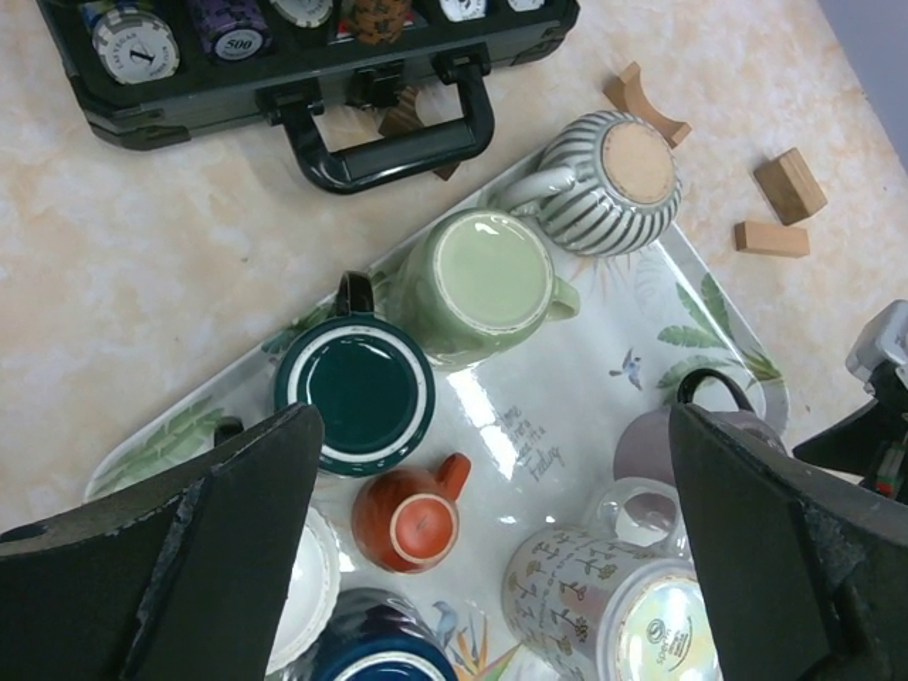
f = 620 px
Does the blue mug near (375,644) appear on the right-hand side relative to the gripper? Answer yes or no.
no
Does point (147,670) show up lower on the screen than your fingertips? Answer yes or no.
yes
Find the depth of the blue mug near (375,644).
29.4 centimetres
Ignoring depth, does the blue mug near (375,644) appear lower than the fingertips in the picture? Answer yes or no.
yes
